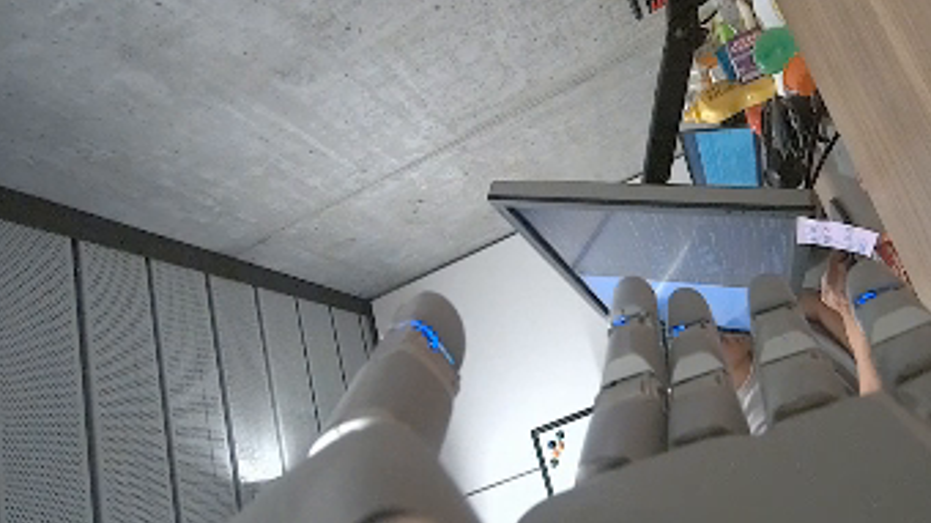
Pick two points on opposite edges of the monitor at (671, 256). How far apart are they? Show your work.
Physical size ≈ 35.1 cm
Edges: (541, 252), (809, 261)
Apparent size = √((809 - 541)² + (261 - 252)²) = 268 px
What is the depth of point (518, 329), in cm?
246.6
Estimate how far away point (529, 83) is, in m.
1.671
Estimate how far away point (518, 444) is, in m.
2.380
